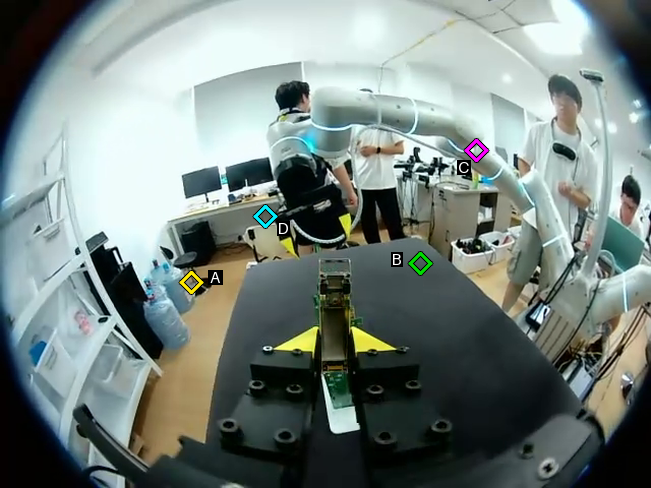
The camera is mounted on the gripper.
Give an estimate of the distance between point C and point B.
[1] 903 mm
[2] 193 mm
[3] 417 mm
3
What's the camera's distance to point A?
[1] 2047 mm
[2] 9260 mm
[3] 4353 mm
1
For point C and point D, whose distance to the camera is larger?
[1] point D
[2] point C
1
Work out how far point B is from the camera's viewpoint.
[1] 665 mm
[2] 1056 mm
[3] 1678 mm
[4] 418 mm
1
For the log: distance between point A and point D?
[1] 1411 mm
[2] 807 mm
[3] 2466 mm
1
